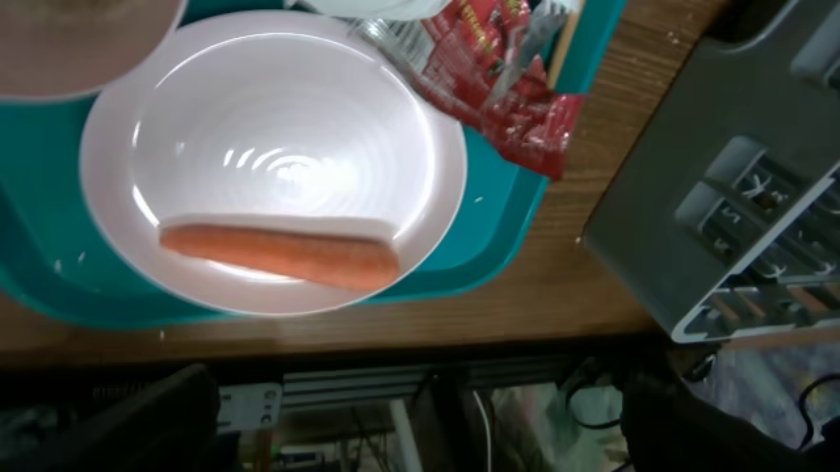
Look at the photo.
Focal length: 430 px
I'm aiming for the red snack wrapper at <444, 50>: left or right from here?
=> right
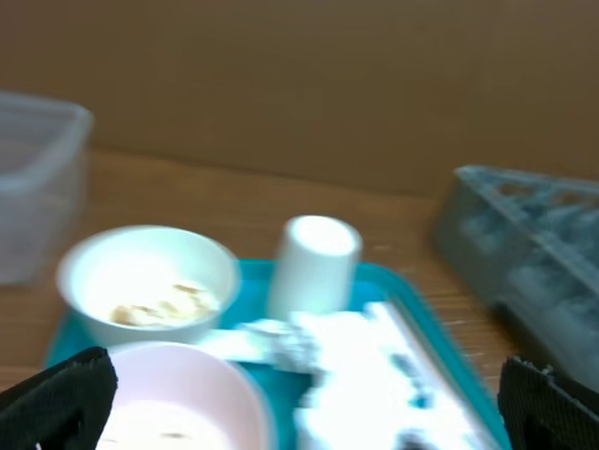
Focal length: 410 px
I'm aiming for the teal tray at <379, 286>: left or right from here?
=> right
